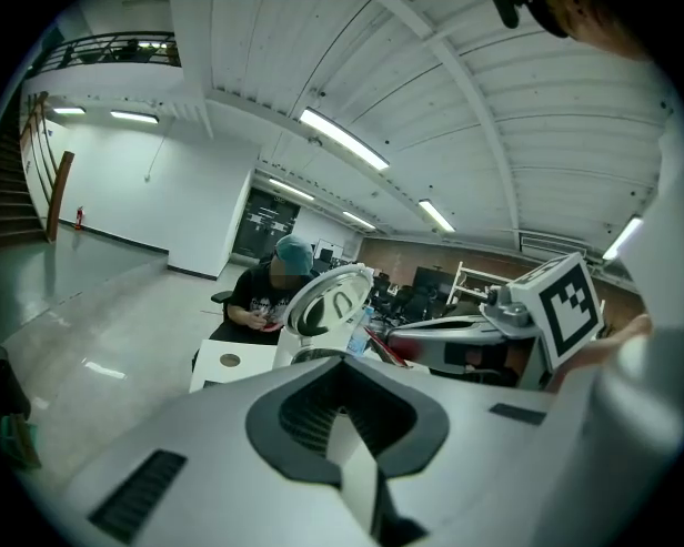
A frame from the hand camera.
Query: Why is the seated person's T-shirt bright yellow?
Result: It isn't; the T-shirt is black.
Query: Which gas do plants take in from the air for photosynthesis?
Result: Carbon dioxide.
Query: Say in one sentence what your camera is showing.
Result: A wide-angle view of a large indoor workspace, with a person in a cap seated by a white surface and grey gripper parts in the foreground.
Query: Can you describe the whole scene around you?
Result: I'm in a large room with white walls, a shiny floor and a pale ceiling fitted with long lights. A person in a dark T-shirt sits near the middle, with a cluttered work area behind them, and a staircase rises at the far left. Grey gripper parts fill the foreground, and a black-and-white square marker is on the right.
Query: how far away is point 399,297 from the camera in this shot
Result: 11.5 feet
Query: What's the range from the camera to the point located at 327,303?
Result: 0.6 feet
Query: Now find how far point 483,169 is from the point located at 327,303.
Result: 9.0 feet
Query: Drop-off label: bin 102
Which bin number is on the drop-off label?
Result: The drop-off label says bin 102.
